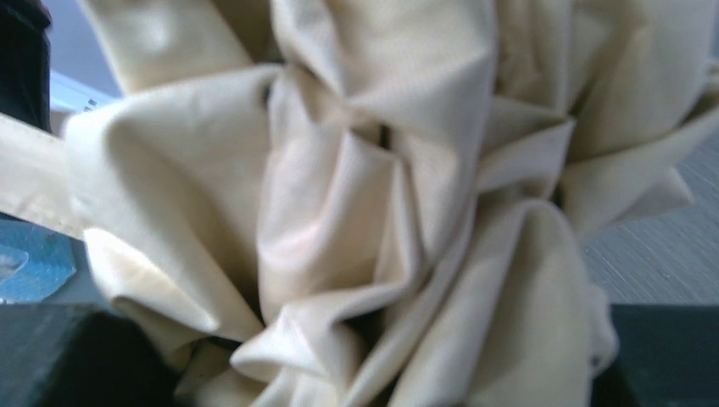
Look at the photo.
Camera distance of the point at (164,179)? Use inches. 2.4 inches.
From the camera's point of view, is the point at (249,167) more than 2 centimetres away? Yes.
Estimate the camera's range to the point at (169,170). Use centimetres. 6.1 centimetres.
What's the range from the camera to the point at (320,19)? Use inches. 2.1 inches.
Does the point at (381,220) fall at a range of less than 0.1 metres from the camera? Yes.
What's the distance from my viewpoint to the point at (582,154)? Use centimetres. 6.5 centimetres.
